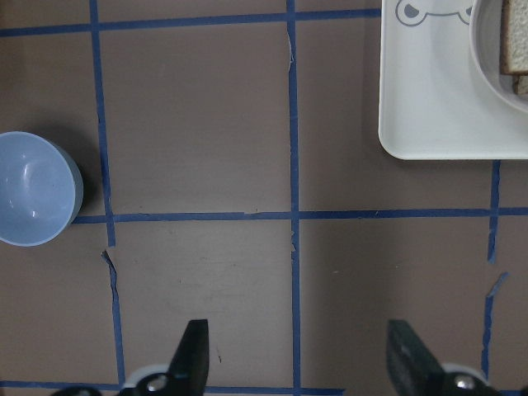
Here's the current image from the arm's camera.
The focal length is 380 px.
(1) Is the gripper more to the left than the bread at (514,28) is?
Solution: Yes.
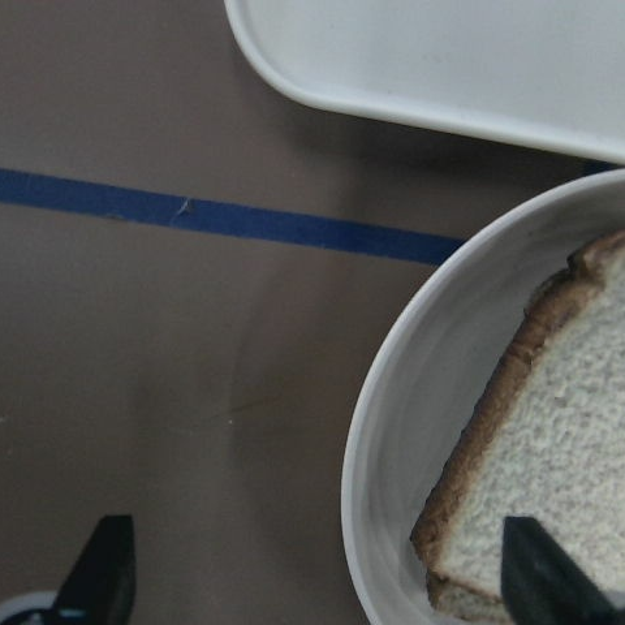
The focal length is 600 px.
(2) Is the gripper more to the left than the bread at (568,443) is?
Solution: Yes.
